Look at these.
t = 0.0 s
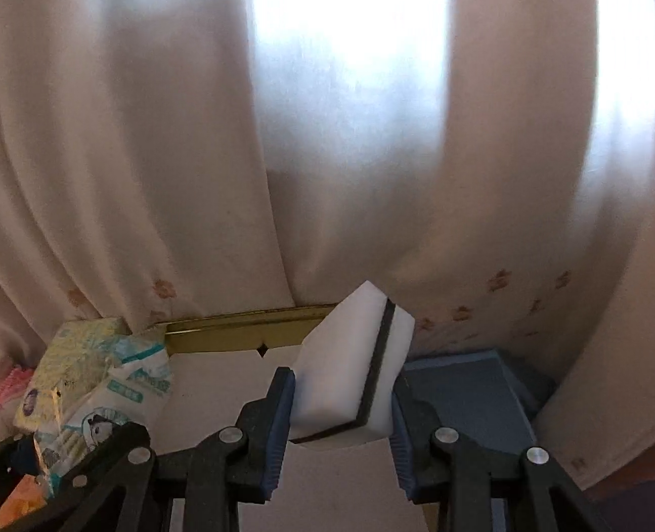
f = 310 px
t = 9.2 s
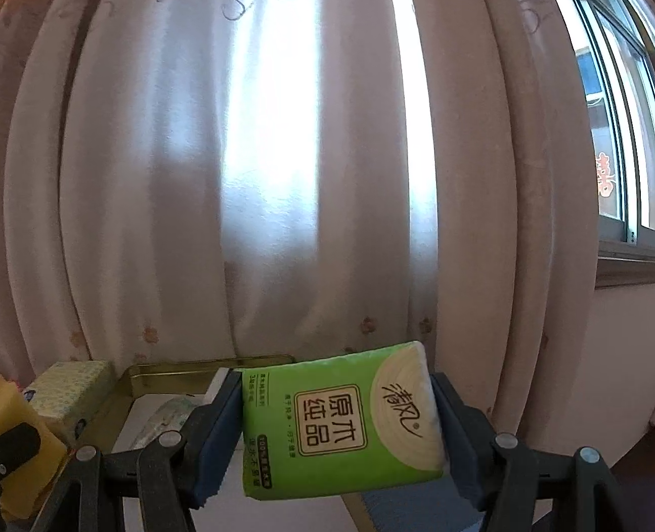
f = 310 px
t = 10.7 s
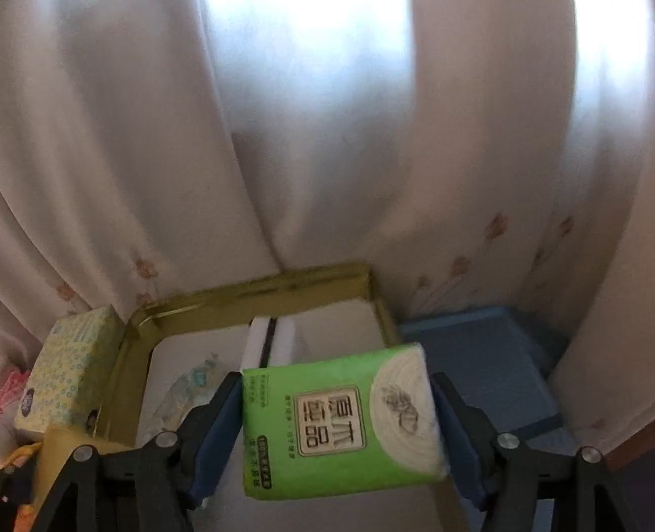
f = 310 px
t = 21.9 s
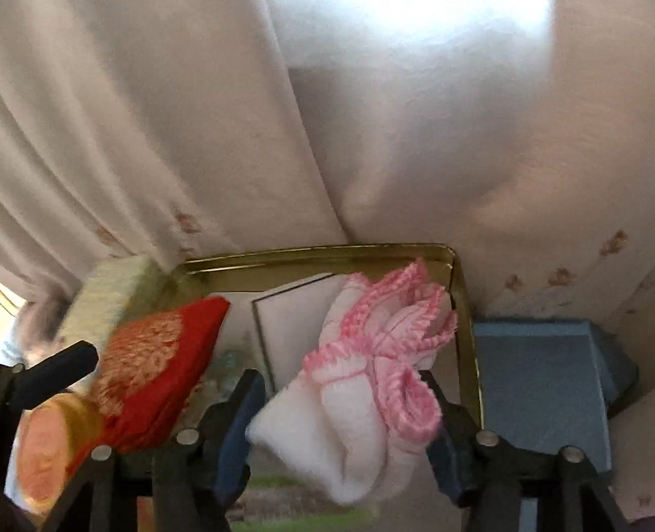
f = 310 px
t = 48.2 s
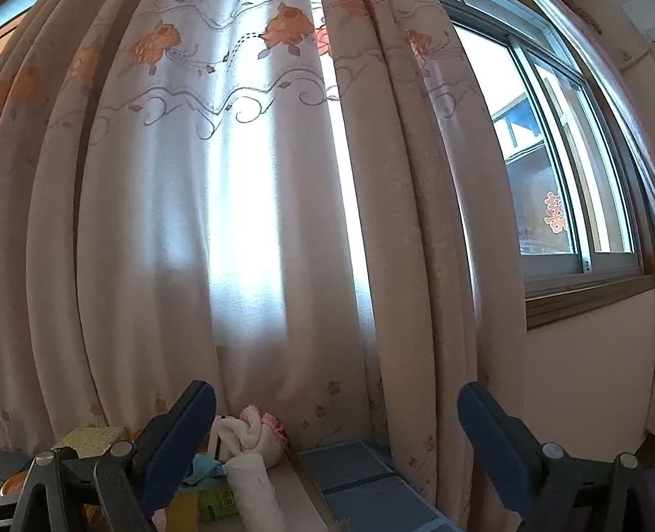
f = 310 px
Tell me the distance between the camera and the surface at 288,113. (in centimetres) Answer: 38.2
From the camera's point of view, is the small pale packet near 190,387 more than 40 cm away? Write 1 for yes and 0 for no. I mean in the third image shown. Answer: 0
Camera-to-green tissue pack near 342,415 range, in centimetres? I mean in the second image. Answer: 8.9
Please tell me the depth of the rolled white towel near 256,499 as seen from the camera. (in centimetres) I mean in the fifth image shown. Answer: 19.3
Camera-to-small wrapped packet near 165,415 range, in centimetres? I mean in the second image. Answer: 22.4
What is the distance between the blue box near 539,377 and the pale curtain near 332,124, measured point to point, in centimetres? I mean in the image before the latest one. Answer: 18.1
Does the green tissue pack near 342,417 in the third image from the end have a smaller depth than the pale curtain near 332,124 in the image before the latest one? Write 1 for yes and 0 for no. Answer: 1
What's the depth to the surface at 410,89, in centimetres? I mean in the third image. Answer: 13.4
